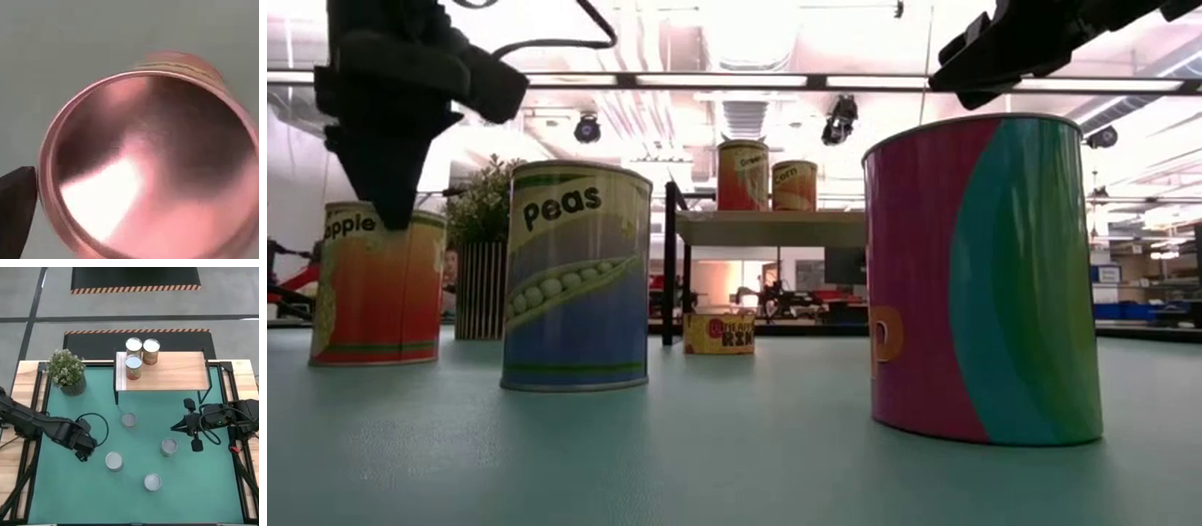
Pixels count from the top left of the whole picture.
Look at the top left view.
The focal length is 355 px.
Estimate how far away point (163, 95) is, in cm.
10.0
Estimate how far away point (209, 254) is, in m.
0.10
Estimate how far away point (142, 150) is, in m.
0.10
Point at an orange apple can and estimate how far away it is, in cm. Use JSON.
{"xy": [156, 188], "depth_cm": 10.4}
